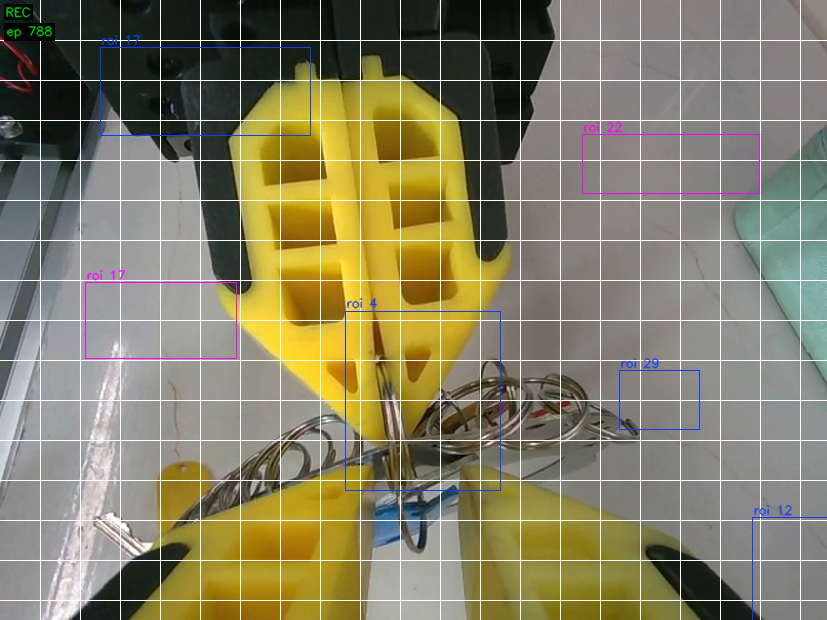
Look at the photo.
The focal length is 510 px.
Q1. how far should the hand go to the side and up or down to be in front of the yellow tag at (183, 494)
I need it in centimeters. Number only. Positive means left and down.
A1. 11, 11

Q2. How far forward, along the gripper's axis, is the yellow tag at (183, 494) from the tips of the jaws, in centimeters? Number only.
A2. 10

